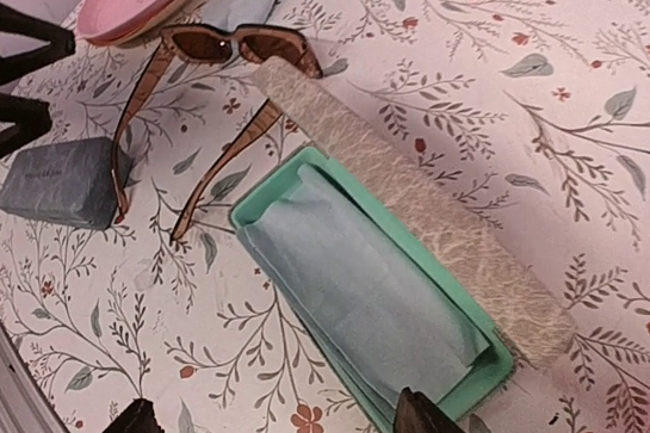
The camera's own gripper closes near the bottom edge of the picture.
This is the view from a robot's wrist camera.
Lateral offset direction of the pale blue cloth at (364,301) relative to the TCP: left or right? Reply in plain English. The lateral correction needed for the pale blue cloth at (364,301) is to the right.
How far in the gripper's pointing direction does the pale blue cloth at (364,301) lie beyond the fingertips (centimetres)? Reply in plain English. For the fingertips to be even with the pale blue cloth at (364,301), the arm must advance 8.8cm.
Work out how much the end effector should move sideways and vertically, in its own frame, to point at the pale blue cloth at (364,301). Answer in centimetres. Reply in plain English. To line the gripper up with the pale blue cloth at (364,301) in its own frame, it should move 4.3cm right and 3.1cm down.
